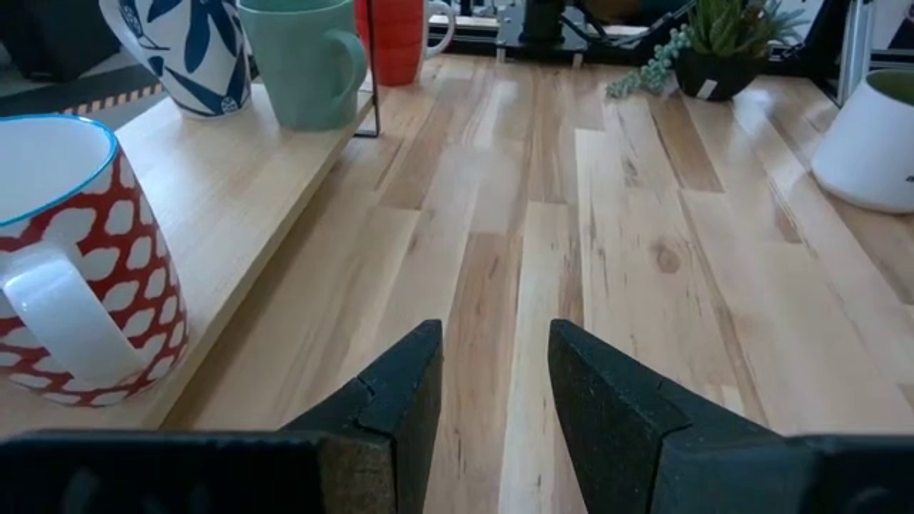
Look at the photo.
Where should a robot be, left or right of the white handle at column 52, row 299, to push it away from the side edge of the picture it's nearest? left
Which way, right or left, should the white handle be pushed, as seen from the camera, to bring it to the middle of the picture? right
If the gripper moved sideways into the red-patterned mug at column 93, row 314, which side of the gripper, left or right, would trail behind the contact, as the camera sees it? right
